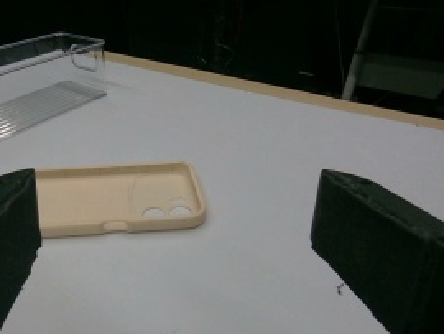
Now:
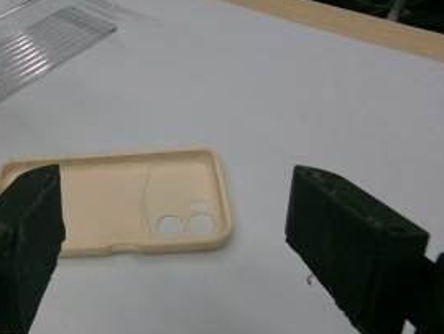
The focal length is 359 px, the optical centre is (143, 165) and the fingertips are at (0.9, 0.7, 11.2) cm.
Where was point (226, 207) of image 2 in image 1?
[200, 199]
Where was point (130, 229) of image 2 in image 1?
[120, 216]
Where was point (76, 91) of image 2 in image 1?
[72, 131]
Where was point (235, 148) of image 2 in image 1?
[207, 165]
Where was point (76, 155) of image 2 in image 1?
[72, 167]
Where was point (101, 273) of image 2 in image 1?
[95, 247]
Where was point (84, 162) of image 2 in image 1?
[79, 173]
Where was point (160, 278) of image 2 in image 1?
[146, 248]
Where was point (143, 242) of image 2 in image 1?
[131, 219]
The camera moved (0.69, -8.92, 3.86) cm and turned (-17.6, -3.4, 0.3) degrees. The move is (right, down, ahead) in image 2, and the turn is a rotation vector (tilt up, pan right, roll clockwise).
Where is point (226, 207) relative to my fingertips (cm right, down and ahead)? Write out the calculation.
Match in image 1: (200, 199)
Lens distortion: small
Without the rotation = (200, 199) rotated by (17.6, 3.4, -0.3) degrees = (223, 87)
Shift in y = 87 - 207 = -120 px
Pixels from centre = 87 - 165 = -78 px
Depth = (focal length * move down - pixels from centre * move ahead) / shift = (359 * (-8.92) - (-78) * 3.86) / (-120) = (-3202.28 - (-301.08)) / (-120) = -2901.2 / (-120) = 24.2 cm
Right of the camera = (x - centre x) * depth / focal length = (226 - 143) * 24.2 / 359 = 5.6 cm
Down from the camera = (y - centre y) * depth / focal length = (207 - 165) * 24.2 / 359 = 2.8 cm
From the fingertips = (right, down, depth) - fingertips = (5.6, 2.8, 24.2) - (0.9, 0.7, 11.2) = (4.7, 2.1, 13.0) cm
Between the fingers? no
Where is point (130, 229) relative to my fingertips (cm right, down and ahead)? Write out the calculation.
Match in image 1: (120, 216)
Lens distortion: small
Without the rotation = (120, 216) rotated by (17.6, 3.4, -0.3) degrees = (141, 105)
Shift in y = 105 - 229 = -124 px
Pixels from centre = 105 - 165 = -60 px
Depth = (focal length * move down - pixels from centre * move ahead) / shift = (359 * (-8.92) - (-60) * 3.86) / (-124) = (-3202.28 - (-231.6)) / (-124) = -2970.68 / (-124) = 24.0 cm
Right of the camera = (x - centre x) * depth / focal length = (130 - 143) * 24.0 / 359 = -0.9 cm
Down from the camera = (y - centre y) * depth / focal length = (229 - 165) * 24.0 / 359 = 4.3 cm
From the fingertips = (right, down, depth) - fingertips = (-0.9, 4.3, 24.0) - (0.9, 0.7, 11.2) = (-1.8, 3.6, 12.8) cm
Between the fingers? no
